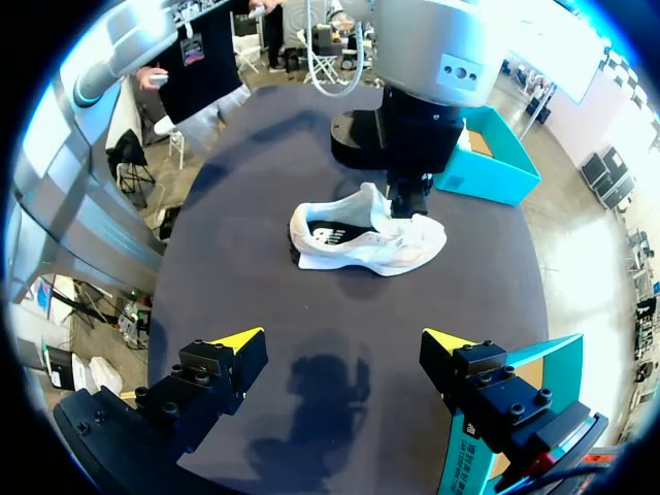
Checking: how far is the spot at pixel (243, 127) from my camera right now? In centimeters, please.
57 cm.

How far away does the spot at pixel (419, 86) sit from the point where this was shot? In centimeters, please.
10 cm.

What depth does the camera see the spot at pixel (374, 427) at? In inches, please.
11 in.

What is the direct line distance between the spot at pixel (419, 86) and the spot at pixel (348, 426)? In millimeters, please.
444 mm.

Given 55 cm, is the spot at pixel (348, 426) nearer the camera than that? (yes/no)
Yes.

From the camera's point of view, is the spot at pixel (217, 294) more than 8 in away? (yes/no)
Yes.

